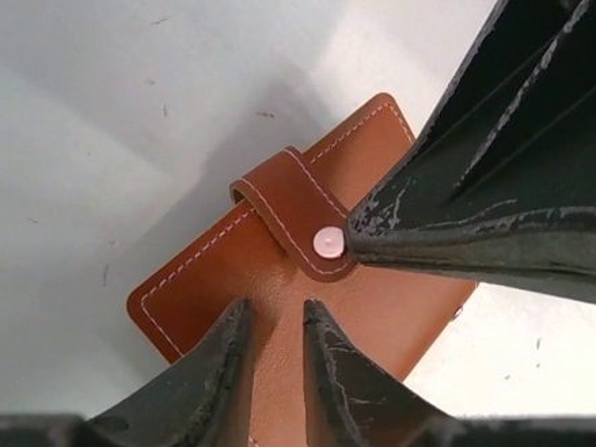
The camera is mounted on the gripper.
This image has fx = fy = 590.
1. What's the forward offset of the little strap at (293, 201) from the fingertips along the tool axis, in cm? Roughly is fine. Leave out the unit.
3
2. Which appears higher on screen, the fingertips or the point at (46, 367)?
the fingertips
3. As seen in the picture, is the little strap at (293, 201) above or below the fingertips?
above
